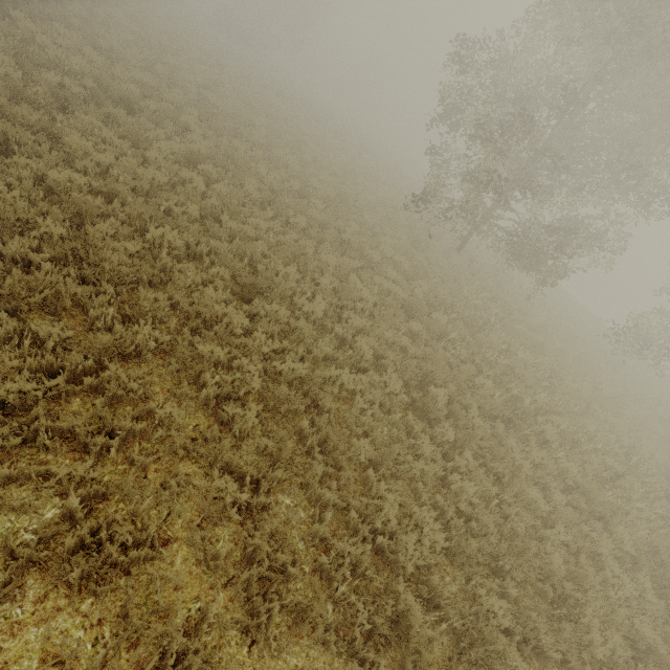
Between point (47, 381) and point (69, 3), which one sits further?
point (69, 3)

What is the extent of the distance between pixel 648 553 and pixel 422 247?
12797 mm

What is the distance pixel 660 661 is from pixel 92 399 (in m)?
9.50

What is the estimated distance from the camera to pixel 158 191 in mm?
7973

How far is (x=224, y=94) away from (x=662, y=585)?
23713 millimetres

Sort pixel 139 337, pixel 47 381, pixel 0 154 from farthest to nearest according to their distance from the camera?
pixel 0 154 → pixel 139 337 → pixel 47 381

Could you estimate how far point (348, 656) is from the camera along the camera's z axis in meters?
3.67

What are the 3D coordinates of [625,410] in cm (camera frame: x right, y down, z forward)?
(1215, 317, 1401)

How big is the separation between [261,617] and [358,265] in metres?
8.84

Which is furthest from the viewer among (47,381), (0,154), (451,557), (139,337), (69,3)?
(69,3)

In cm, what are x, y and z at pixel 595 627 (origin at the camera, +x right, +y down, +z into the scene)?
(378, 425, 487)

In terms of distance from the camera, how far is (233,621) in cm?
340

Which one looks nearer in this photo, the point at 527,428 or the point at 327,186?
the point at 527,428

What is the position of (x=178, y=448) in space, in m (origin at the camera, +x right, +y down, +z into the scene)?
(-1.87, 1.35, 4.00)

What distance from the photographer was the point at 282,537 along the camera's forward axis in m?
4.00

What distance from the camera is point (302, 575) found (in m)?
3.74

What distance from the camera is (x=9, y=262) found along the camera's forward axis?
4762 millimetres

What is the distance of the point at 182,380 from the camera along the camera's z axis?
16.6ft

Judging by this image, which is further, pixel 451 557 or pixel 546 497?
pixel 546 497

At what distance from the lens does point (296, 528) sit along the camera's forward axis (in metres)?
4.27
